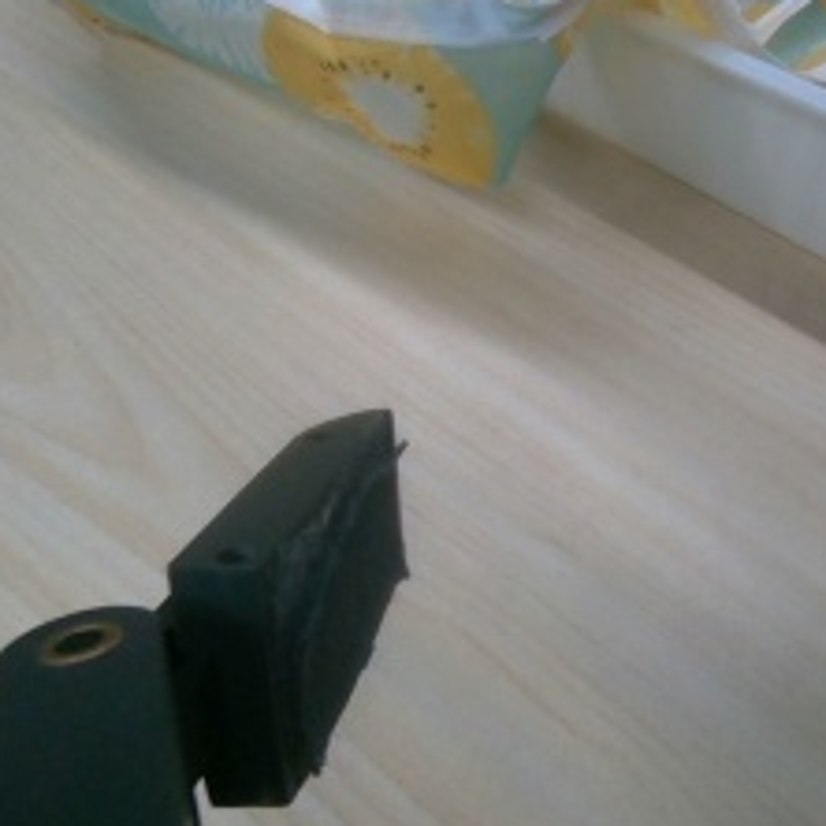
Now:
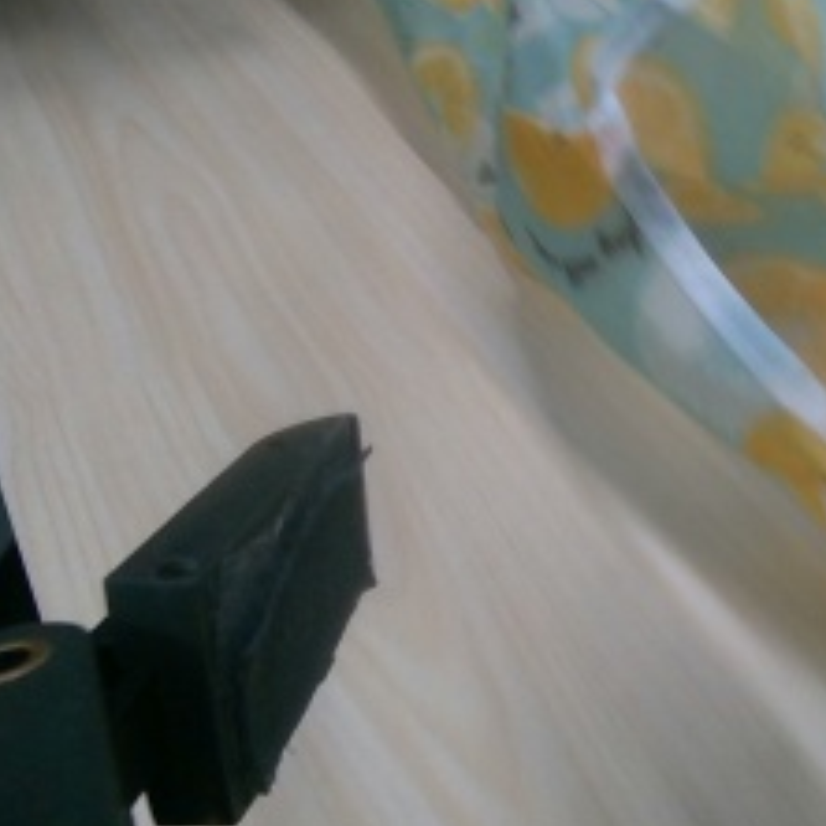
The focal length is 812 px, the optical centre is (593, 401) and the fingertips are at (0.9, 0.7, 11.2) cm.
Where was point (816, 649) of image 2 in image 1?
[420, 274]
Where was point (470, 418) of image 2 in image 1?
[62, 171]
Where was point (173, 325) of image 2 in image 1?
out of view
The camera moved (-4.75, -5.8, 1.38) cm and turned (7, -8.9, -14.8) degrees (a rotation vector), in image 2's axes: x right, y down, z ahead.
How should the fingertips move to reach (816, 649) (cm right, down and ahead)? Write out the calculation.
In image 1: (420, 274)
Lens distortion: small
Corrected for the turn = (420, 274) rotated by (-7, 8.9, 14.8) degrees = (573, 352)
Disparity in y = 352 - 649 = -297 px
Pixels from centre = 352 - 401 = -49 px
Depth = (focal length × move down - pixels from centre × move ahead) / disparity = (812 × (-5.8) - (-49) × 1.38) / (-297) = (-4709.6 - (-67.62)) / (-297) = -4641.98 / (-297) = 15.6 cm
Right of the camera = (x - centre x) × depth / focal length = (816 - 593) × 15.6 / 812 = 4.3 cm
Down from the camera = (y - centre y) × depth / focal length = (649 - 401) × 15.6 / 812 = 4.8 cm
From the fingertips = (right, down, depth) - fingertips = (4.3, 4.8, 15.6) - (0.9, 0.7, 11.2) = (3.4, 4.1, 4.4) cm
Would closing now pinch that exact spot? no
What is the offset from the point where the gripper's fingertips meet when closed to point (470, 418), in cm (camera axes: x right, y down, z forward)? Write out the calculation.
In image 1: (62, 171)
Lens distortion: small
Corrected for the turn = (62, 171) rotated by (-7, 8.9, 14.8) degrees = (293, 189)
Disparity in y = 189 - 418 = -229 px
Pixels from centre = 189 - 401 = -212 px
Depth = (focal length × move down - pixels from centre × move ahead) / disparity = (812 × (-5.8) - (-212) × 1.38) / (-229) = (-4709.6 - (-292.56)) / (-229) = -4417.04 / (-229) = 19.3 cm
Right of the camera = (x - centre x) × depth / focal length = (470 - 593) × 19.3 / 812 = -2.9 cm
Down from the camera = (y - centre y) × depth / focal length = (418 - 401) × 19.3 / 812 = 0.4 cm
From the fingertips = (right, down, depth) - fingertips = (-2.9, 0.4, 19.3) - (0.9, 0.7, 11.2) = (-3.8, -0.3, 8.1) cm
Would closing now pinch that exact spot? no
